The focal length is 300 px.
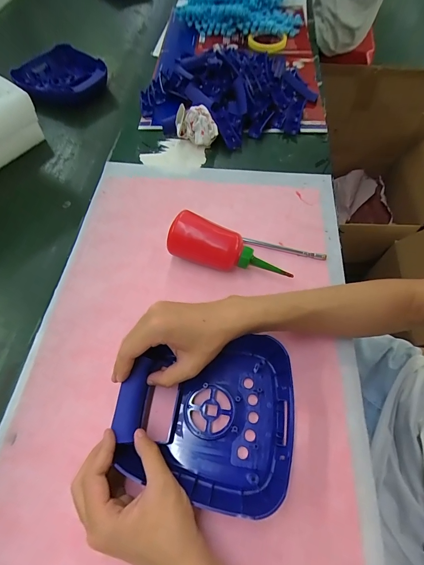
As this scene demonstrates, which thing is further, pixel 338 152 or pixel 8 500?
pixel 338 152

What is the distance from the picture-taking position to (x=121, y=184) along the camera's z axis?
50.9cm

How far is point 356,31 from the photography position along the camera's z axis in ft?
3.90

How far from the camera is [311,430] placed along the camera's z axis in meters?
0.33

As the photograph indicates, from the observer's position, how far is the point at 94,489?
0.25 m

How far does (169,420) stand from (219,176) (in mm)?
398

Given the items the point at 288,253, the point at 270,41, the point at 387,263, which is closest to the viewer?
the point at 288,253

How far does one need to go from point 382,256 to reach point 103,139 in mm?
987

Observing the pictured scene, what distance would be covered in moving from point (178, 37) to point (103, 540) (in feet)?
3.21

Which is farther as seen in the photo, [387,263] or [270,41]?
[387,263]

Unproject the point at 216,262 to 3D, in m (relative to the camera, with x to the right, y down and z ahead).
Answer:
(0.006, -0.028, 0.413)

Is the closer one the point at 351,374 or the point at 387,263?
the point at 351,374

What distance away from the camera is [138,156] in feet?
1.83

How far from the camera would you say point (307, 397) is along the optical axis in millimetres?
348

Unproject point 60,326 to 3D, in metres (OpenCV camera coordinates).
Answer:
(-0.196, 0.057, 0.386)

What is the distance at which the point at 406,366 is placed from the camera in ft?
1.55

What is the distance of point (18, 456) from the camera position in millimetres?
314

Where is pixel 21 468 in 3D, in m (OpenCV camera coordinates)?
(-0.197, 0.192, 0.309)

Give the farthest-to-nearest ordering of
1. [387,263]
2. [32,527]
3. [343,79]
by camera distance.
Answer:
1. [387,263]
2. [343,79]
3. [32,527]

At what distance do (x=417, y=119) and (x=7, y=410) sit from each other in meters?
1.45

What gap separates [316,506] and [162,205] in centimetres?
43.3

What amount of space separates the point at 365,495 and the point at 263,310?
209 mm

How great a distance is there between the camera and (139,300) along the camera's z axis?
410 mm
